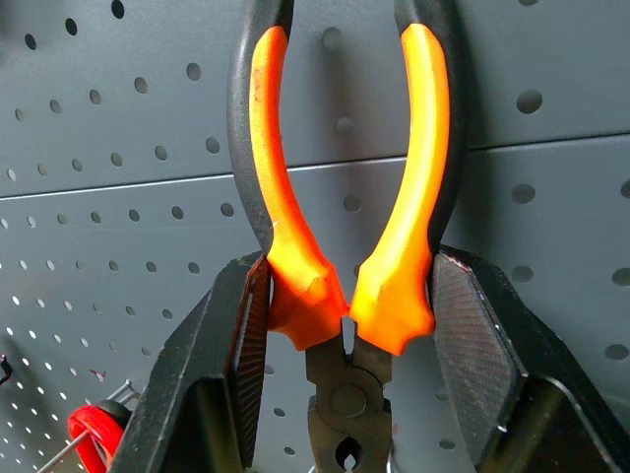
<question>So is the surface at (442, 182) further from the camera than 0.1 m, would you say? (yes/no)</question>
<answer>no</answer>
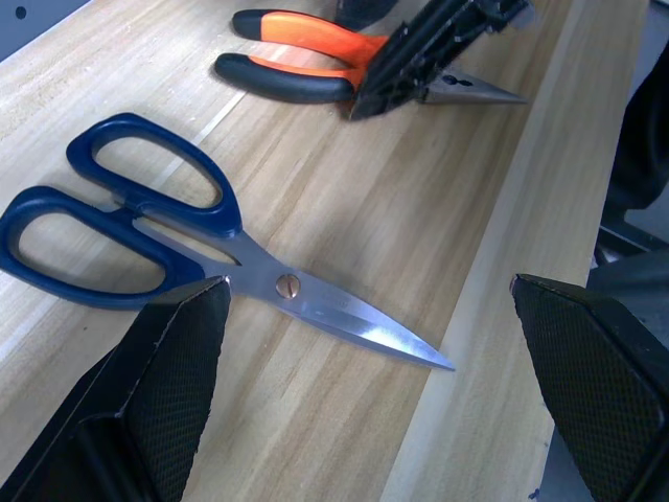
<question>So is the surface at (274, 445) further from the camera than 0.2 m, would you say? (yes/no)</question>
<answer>no</answer>
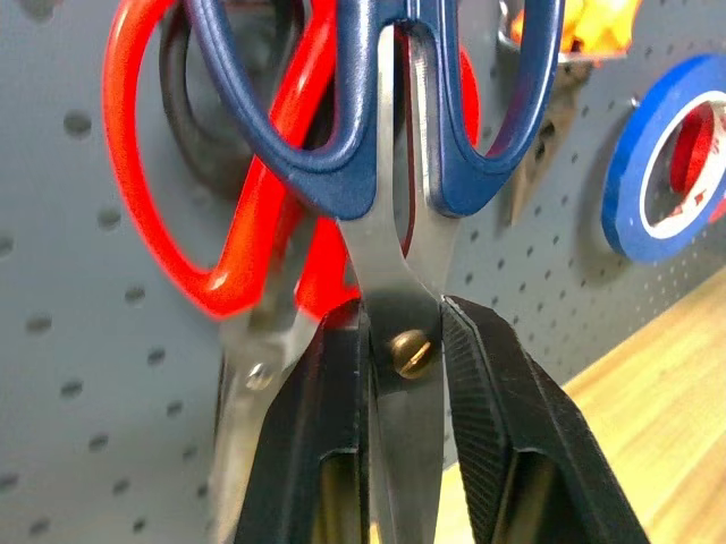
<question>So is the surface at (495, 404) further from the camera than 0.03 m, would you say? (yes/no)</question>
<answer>yes</answer>
